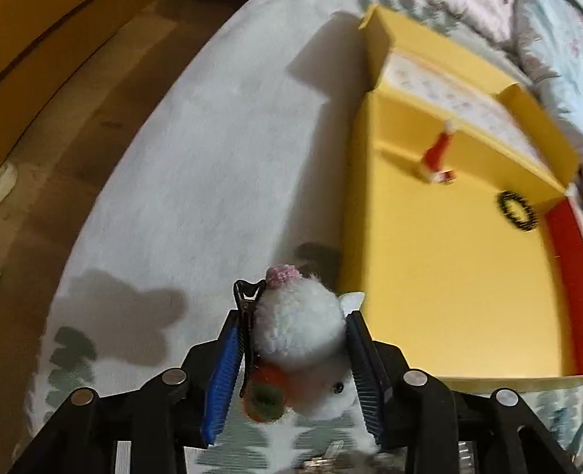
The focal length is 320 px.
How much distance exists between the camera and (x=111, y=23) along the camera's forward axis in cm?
73.6

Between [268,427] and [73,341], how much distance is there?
0.494ft

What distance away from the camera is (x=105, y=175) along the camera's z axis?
0.688 meters

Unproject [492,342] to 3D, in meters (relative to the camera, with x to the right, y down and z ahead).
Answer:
(0.180, 0.094, 0.230)

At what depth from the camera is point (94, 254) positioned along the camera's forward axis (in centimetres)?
21.3

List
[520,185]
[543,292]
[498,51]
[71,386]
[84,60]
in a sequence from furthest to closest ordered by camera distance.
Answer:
[84,60], [498,51], [520,185], [543,292], [71,386]

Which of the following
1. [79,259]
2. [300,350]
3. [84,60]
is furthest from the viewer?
[84,60]

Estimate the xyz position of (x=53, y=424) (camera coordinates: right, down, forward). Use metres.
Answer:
(-0.059, 0.046, 0.051)

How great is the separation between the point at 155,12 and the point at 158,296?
4.628 ft

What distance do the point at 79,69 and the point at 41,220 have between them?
580 mm

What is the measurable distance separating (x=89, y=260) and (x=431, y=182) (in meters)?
0.324

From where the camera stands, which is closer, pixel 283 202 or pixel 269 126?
pixel 283 202

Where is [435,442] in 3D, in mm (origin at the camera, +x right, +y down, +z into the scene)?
(31, 44, 53)

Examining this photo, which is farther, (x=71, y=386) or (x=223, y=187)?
(x=223, y=187)

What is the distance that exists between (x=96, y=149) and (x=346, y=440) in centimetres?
85.5

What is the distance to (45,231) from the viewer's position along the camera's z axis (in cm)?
58.9

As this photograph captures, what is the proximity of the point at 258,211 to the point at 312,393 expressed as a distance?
159 mm

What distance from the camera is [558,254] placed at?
1.039 feet

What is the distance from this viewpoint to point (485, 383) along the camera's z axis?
0.543ft

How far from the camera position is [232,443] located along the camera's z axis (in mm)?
164

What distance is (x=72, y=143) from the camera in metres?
0.694

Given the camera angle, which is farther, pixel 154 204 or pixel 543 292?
pixel 543 292

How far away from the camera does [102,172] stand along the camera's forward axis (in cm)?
68.9
